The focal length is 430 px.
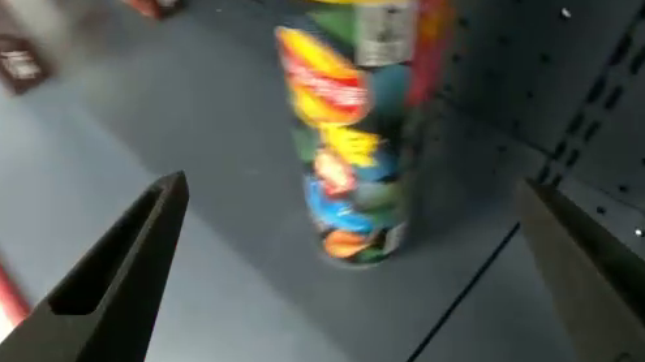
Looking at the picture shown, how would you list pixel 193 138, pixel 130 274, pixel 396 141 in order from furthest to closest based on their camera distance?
1. pixel 193 138
2. pixel 396 141
3. pixel 130 274

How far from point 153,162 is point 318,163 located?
0.22m

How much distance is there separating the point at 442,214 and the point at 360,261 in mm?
82

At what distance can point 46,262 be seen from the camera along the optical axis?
12.83 inches

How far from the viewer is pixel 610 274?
0.08 m

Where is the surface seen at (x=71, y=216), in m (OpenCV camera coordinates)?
(-0.206, 0.030, 0.349)

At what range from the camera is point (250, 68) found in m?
0.43

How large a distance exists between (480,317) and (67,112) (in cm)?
40.7

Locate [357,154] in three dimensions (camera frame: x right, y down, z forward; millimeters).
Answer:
(16, -12, 198)

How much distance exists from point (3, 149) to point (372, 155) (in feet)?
1.23

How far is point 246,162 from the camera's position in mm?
370

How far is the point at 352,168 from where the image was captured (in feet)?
0.68

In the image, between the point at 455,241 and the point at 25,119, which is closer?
the point at 455,241

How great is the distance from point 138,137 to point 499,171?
0.31m

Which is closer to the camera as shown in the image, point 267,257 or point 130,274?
point 130,274

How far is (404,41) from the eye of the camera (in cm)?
15.0

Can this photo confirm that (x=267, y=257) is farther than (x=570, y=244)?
Yes

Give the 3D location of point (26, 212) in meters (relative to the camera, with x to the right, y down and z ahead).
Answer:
(-0.248, 0.027, 0.356)

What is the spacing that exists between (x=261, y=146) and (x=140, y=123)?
121mm

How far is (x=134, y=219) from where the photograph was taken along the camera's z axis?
0.320 feet

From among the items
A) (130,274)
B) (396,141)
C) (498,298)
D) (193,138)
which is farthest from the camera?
(193,138)

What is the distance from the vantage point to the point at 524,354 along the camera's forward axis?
26.5 centimetres

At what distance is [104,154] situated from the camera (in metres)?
0.38
